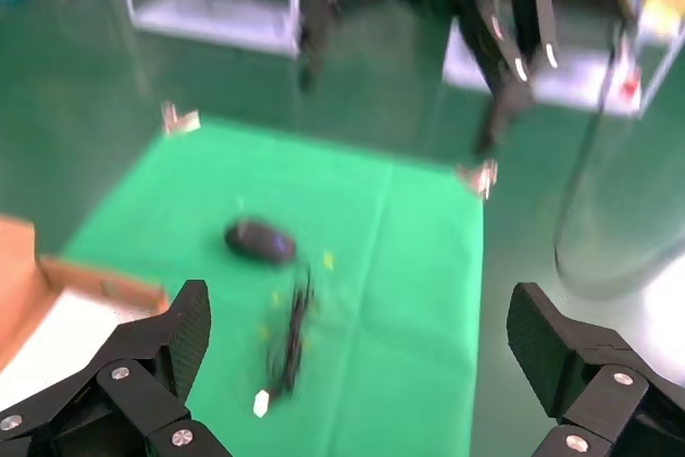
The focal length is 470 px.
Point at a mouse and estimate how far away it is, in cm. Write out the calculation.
Location: (257, 239)
Edge pixels: (226, 230), (296, 251)
Size in the image = √((296 − 226)² + (251 − 230)²) = 73 px
Physical size ≈ 10.0 cm
Depth = focal length × physical size / size in the image = 470 × 10.0 / 73 = 64.4 cm
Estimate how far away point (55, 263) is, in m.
0.574
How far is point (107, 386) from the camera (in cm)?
10.1
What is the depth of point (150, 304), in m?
0.577
